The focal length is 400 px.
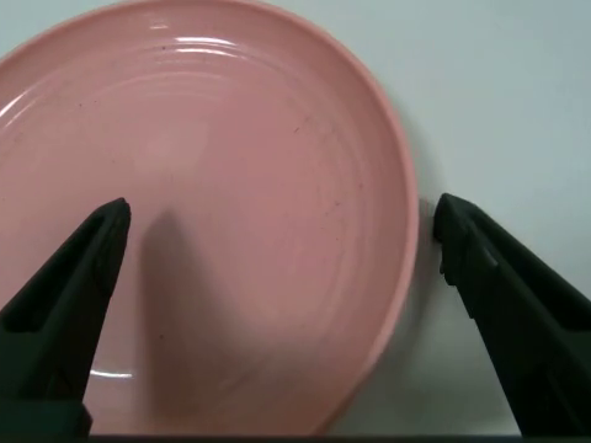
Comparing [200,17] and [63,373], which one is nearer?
[63,373]

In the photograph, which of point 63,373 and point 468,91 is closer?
point 63,373

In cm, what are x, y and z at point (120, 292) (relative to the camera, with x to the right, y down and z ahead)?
(-5.6, 2.3, 12.3)

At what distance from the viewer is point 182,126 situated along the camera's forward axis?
0.136m

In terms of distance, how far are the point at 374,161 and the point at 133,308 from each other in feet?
0.281

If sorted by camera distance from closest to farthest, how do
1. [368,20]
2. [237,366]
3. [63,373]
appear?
1. [63,373]
2. [237,366]
3. [368,20]

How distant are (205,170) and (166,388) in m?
0.068

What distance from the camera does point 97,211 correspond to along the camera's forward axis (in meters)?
0.109

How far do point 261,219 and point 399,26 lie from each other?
80 mm

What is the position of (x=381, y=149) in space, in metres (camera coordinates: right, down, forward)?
(0.024, -0.020, 0.117)

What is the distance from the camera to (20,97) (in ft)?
0.445

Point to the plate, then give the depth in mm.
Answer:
(208, 160), 133 mm

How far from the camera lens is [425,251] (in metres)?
0.119

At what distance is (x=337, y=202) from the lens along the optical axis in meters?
0.122

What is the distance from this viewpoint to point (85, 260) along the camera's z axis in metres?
0.090

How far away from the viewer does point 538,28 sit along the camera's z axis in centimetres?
13.3

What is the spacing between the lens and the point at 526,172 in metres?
0.118

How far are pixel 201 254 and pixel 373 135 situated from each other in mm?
63
